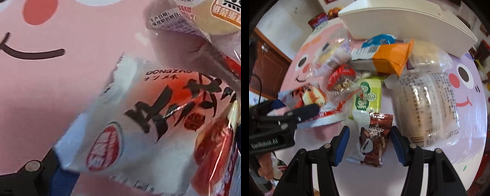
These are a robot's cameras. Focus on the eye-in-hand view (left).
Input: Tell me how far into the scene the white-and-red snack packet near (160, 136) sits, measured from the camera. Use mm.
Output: About 86mm.
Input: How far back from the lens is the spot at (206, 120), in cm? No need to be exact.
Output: About 9cm.
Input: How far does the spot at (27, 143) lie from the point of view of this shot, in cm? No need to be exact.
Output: About 15cm.
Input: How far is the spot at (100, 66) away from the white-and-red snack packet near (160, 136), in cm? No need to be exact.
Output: About 8cm.
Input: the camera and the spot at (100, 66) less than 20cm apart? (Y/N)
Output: Y.
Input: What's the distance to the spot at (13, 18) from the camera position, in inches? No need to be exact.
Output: About 6in.
